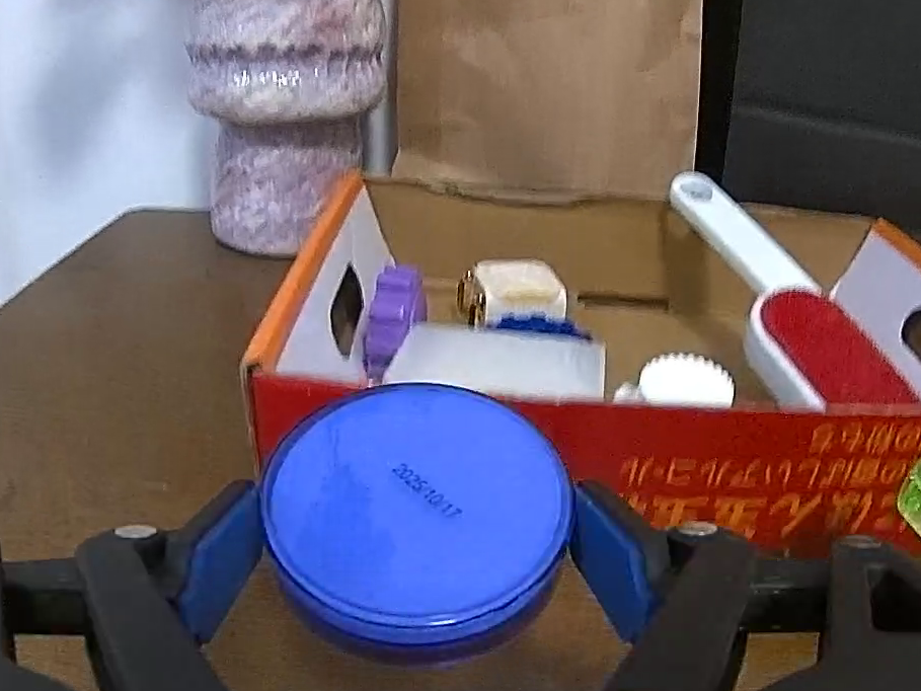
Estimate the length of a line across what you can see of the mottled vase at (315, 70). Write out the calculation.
Real size ≈ 12.3 cm
Endpoints: (192, 69), (383, 72)
Size in pixels = sqrt((383 - 192)^2 + (72 - 69)^2) = 191 px
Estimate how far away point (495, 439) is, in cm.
15.7
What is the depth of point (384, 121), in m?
0.56
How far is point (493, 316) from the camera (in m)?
0.38
